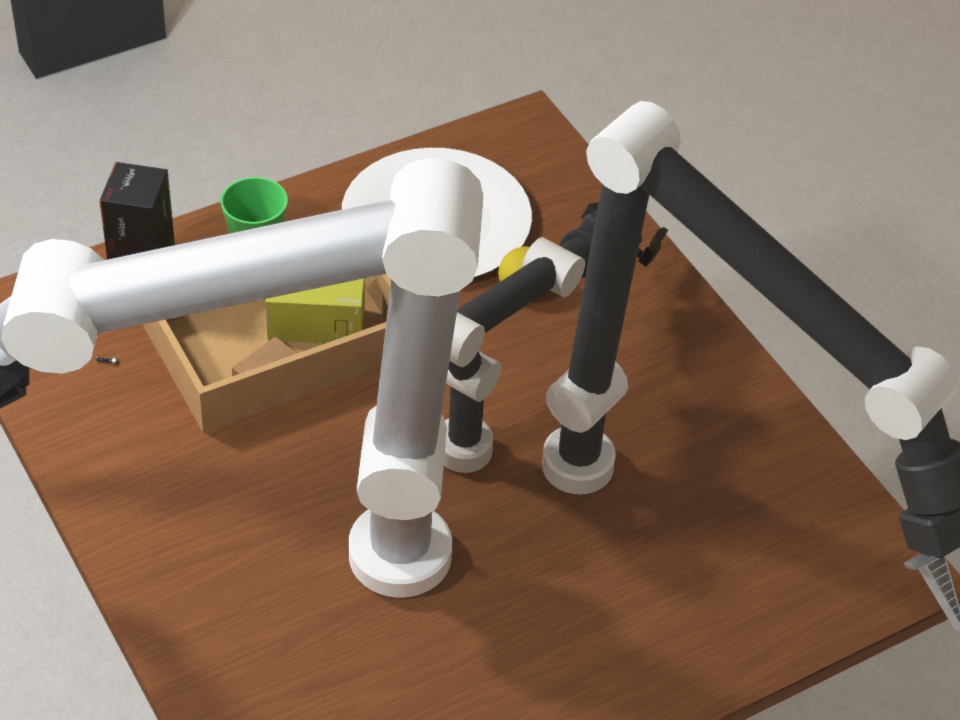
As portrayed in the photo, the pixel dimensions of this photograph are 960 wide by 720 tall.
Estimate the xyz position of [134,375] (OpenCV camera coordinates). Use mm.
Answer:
(-444, 20, 2655)

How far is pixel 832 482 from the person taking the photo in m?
2.587

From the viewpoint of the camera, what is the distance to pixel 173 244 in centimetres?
272.6

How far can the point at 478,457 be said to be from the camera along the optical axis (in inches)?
100.48

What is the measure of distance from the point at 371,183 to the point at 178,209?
134.4 cm

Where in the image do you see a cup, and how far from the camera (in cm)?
(253,204), 280.7 cm

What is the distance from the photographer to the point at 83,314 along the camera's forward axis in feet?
6.848

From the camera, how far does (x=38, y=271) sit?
6.899 feet

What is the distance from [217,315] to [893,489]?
1.533m

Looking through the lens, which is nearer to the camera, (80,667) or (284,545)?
(284,545)

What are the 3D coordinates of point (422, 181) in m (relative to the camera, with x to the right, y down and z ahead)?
(-0.057, -0.177, 2.042)

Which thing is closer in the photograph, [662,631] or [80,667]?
[662,631]

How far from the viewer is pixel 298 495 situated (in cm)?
253.8

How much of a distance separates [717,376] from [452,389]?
40.2cm

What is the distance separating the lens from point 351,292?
2.662 metres

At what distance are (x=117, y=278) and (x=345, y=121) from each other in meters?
2.305

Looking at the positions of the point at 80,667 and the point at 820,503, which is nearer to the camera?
the point at 820,503

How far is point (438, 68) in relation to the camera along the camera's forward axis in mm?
4475
